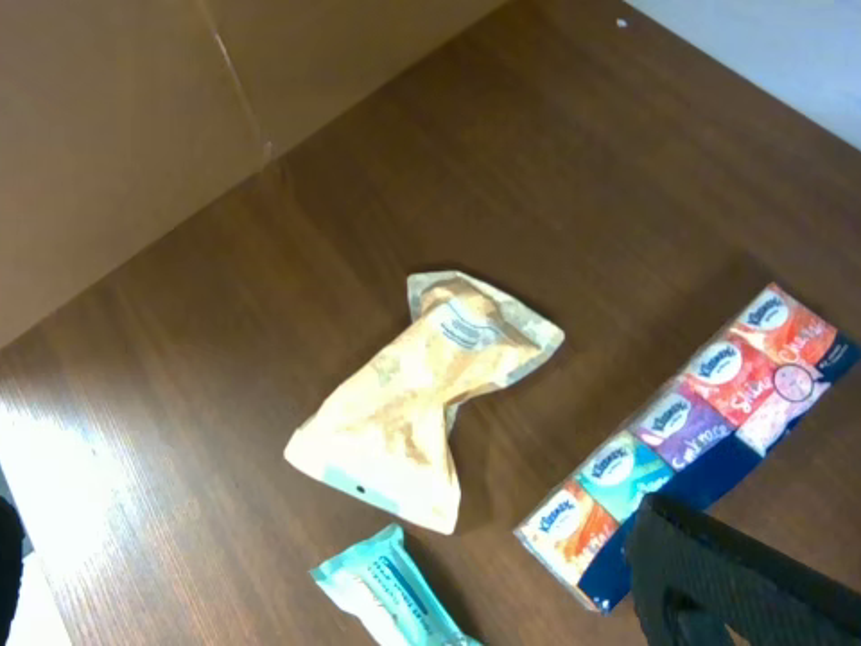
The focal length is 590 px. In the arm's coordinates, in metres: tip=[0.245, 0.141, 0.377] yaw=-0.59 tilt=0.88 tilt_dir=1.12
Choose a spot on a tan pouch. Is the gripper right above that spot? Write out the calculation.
Tan pouch: pixel (368, 447)
Going straight down, the gripper lands at: (427, 569)
Offset right in the image ≈ -0.043 m
Offset up in the image ≈ 0.089 m
Image right, in the arm's axes = (cos(yaw), sin(yaw)) = (cos(-0.59), sin(-0.59)) = (0.831, -0.556)
Image up, in the arm's axes = (-sin(yaw), cos(yaw)) = (0.556, 0.831)
Move = offset right * image right + offset up * image up = -0.043 * (0.831, -0.556) + 0.089 * (0.556, 0.831) = (0.014, 0.098) m
Target = tip + move = (0.245, 0.141) + (0.014, 0.098) = (0.259, 0.239) m
Distance to move = sqrt(0.014^2 + 0.098^2) = 0.099 m
Lined up (within 0.02 m)? 0.099 >= 0.02, so no
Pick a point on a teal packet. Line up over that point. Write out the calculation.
Teal packet: pixel (372, 582)
Going straight down, the gripper lands at: (427, 569)
Offset right in the image ≈ -0.039 m
Offset up in the image ≈ -0.010 m
Image right, in the arm's axes = (cos(yaw), sin(yaw)) = (cos(-0.59), sin(-0.59)) = (0.831, -0.556)
Image up, in the arm's axes = (-sin(yaw), cos(yaw)) = (0.556, 0.831)
Move = offset right * image right + offset up * image up = -0.039 * (0.831, -0.556) + (-0.010) * (0.556, 0.831) = (-0.038, 0.013) m
Target = tip + move = (0.245, 0.141) + (-0.038, 0.013) = (0.207, 0.154) m
Distance to move = sqrt((-0.038)^2 + 0.013^2) = 0.040 m
Lined up already (within 0.02 m)? 0.040 >= 0.02, so no
